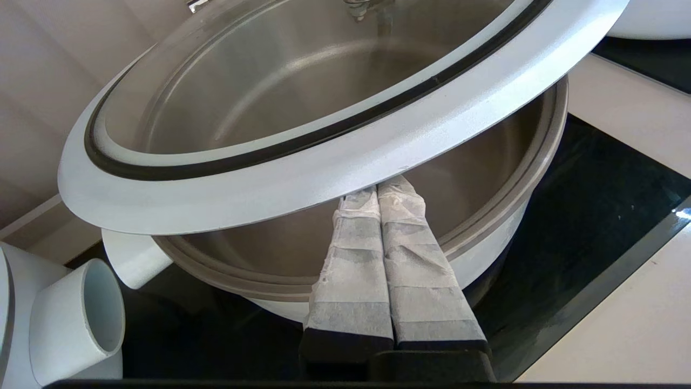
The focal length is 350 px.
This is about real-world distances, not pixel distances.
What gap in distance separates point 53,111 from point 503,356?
50.7cm

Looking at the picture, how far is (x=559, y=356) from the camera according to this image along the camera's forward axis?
23.8 centimetres

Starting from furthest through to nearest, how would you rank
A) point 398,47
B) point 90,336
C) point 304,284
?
point 398,47 > point 90,336 > point 304,284

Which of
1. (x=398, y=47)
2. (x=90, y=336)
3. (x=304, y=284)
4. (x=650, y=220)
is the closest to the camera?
(x=304, y=284)

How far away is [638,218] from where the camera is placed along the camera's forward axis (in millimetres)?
274

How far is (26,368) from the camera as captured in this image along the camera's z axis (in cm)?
22.5

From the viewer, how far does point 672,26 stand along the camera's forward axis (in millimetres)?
327

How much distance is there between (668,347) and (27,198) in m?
0.641

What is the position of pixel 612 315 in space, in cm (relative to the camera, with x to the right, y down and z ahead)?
(18.8, 8.1, 24.4)

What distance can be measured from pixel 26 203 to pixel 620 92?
2.220ft

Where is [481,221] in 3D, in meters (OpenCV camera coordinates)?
(0.071, 0.011, 0.184)

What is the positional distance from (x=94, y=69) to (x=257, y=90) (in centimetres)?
18.1

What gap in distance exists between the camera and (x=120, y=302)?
0.274 metres

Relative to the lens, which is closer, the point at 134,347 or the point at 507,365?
the point at 507,365

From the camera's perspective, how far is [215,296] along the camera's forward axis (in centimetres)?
31.7

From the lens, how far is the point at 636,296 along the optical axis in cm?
24.7

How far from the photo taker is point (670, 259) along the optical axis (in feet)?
0.835

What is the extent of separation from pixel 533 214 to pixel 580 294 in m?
0.070

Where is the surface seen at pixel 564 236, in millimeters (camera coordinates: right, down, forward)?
(175, 29, 280)

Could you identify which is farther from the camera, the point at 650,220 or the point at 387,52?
the point at 387,52

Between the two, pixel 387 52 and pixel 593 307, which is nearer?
pixel 593 307

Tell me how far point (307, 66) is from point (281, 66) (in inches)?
1.18

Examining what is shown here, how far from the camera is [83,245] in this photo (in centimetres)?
40.7
